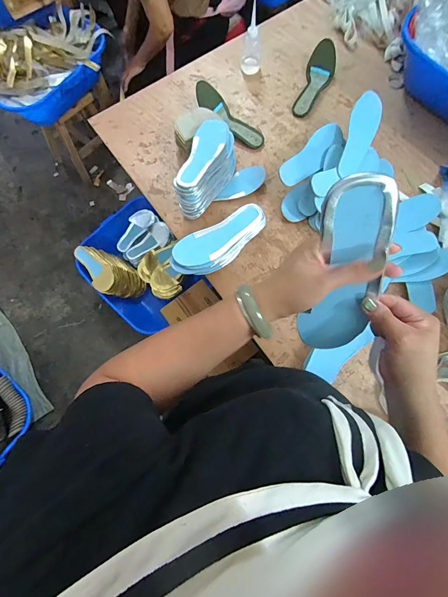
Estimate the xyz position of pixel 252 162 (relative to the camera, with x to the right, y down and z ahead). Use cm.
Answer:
(8.5, -40.9, 92.8)

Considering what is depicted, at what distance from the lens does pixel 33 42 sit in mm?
1204

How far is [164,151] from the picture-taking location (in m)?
0.943

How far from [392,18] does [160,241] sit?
3.882 ft

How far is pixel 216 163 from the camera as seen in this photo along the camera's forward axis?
806 millimetres

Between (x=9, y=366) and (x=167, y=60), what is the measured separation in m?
1.518

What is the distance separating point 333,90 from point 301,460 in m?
1.162

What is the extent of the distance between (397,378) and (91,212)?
68.08 inches

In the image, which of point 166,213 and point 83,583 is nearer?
point 83,583

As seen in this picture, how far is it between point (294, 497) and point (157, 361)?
20.1cm

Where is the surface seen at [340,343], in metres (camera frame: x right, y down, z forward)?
(0.157, 0.061, 0.416)

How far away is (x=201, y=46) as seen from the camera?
128.4 cm

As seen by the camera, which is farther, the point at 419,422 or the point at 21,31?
the point at 21,31

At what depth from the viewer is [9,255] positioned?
1643mm

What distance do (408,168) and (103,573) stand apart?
1101 millimetres

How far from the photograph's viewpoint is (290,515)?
0.557 feet

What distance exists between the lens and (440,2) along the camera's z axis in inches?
30.47

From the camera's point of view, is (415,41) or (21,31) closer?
(415,41)

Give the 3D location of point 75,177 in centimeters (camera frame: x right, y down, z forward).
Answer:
(-83.7, -68.3, 173.4)

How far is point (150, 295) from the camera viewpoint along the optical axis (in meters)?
1.527

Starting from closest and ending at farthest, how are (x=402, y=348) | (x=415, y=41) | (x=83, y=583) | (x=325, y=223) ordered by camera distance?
(x=83, y=583) < (x=325, y=223) < (x=402, y=348) < (x=415, y=41)

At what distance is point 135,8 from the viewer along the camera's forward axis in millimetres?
1305

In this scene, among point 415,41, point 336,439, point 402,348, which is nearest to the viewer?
point 336,439
